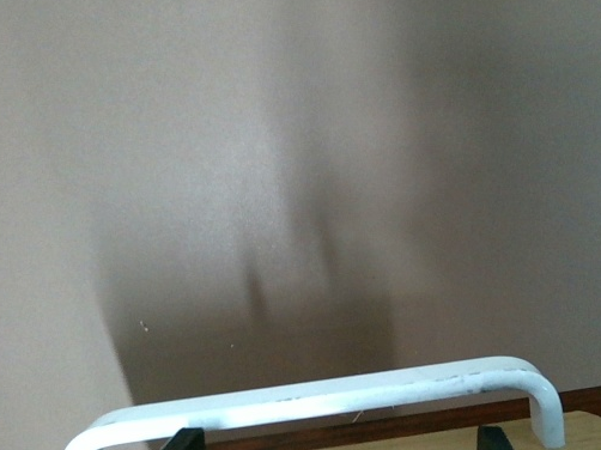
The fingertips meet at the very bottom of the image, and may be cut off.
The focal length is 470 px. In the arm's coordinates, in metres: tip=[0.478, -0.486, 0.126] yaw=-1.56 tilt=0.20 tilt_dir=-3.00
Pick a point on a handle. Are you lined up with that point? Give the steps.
Handle: pixel (321, 395)
Where the gripper would land: (348, 303)
Error right in the picture ≈ -0.006 m
Error up in the picture ≈ 0.022 m (measured parallel to the ground, though from here the point appears below the landing spot)
Picture right, in the arm's axes = (cos(yaw), sin(yaw)) = (cos(-1.56), sin(-1.56)) = (0.011, -1.000)
Picture up, in the arm's axes = (-sin(yaw), cos(yaw)) = (1.000, 0.011)
Move = error right × picture right + error up × picture up = -0.006 × (0.011, -1.000) + 0.022 × (1.000, 0.011) = (0.022, 0.006) m
Target = tip + move = (0.478, -0.486) + (0.022, 0.006) = (0.500, -0.480) m
Length of the move = √(0.022² + 0.006²) = 0.023 m
Lined up (within 0.02 m)? 0.023 ≥ 0.02, so no
